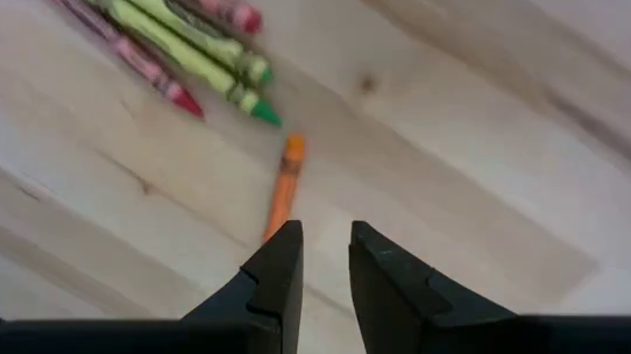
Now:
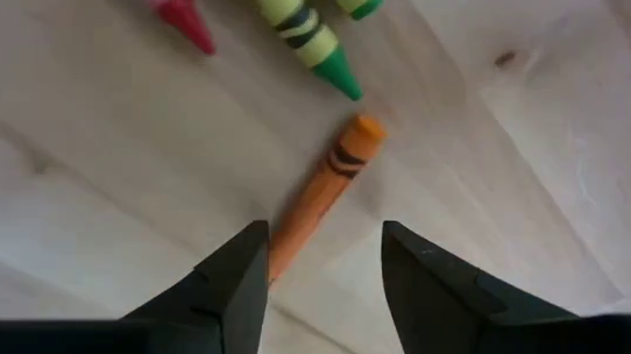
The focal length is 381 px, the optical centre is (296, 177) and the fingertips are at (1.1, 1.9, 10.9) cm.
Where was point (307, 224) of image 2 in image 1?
[285, 209]
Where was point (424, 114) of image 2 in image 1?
[330, 129]
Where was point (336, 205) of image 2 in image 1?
[296, 193]
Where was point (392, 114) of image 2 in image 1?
[309, 132]
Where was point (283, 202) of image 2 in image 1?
[269, 199]
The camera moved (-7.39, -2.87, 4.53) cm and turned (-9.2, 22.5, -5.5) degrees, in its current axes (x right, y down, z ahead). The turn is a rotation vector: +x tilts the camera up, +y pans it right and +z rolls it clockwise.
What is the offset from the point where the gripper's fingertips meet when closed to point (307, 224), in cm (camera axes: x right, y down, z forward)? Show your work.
Match in image 1: (285, 209)
Lens distortion: small
Without the rotation = (285, 209) rotated by (9.2, -22.5, 5.5) degrees = (125, 138)
Disparity in x = 125 - 307 = -182 px
Pixels from centre = 125 - 296 = -171 px
Depth = (focal length · move right - pixels from centre · move ahead) / disparity = (381 · (-7.39) - (-171) · 4.53) / (-182) = (-2815.59 - (-774.63)) / (-182) = -2040.96 / (-182) = 11.2 cm
Right of the camera = (x - centre x) · depth / focal length = (307 - 296) · 11.2 / 381 = 0.3 cm
Down from the camera = (y - centre y) · depth / focal length = (224 - 177) · 11.2 / 381 = 1.4 cm
Offset = (right, down, depth) - fingertips = (0.3, 1.4, 11.2) - (1.1, 1.9, 10.9) = (-0.8, -0.5, 0.3) cm
Is that point where the fingertips would close? yes
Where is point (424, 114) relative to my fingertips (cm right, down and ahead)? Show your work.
Match in image 1: (330, 129)
Lens distortion: small
Without the rotation = (330, 129) rotated by (9.2, -22.5, 5.5) degrees = (183, 57)
Disparity in x = 183 - 424 = -241 px
Pixels from centre = 183 - 296 = -113 px
Depth = (focal length · move right - pixels from centre · move ahead) / disparity = (381 · (-7.39) - (-113) · 4.53) / (-241) = (-2815.59 - (-511.89)) / (-241) = -2303.7 / (-241) = 9.6 cm
Right of the camera = (x - centre x) · depth / focal length = (424 - 296) · 9.6 / 381 = 3.2 cm
Down from the camera = (y - centre y) · depth / focal length = (114 - 177) · 9.6 / 381 = -1.6 cm
Offset = (right, down, depth) - fingertips = (3.2, -1.6, 9.6) - (1.1, 1.9, 10.9) = (2.1, -3.5, -1.3) cm
Is that point where the fingertips would close? no
